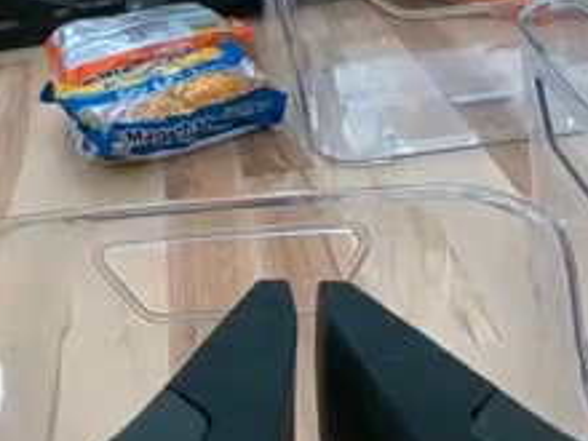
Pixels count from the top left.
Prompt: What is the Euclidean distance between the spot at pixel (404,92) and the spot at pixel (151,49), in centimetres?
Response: 16.8 centimetres

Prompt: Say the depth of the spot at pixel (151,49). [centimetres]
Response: 53.8 centimetres

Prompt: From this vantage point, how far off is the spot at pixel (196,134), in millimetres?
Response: 520 millimetres

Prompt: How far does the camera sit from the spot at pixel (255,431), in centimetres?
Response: 6.8 centimetres

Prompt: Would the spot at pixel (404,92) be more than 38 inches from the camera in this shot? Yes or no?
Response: no

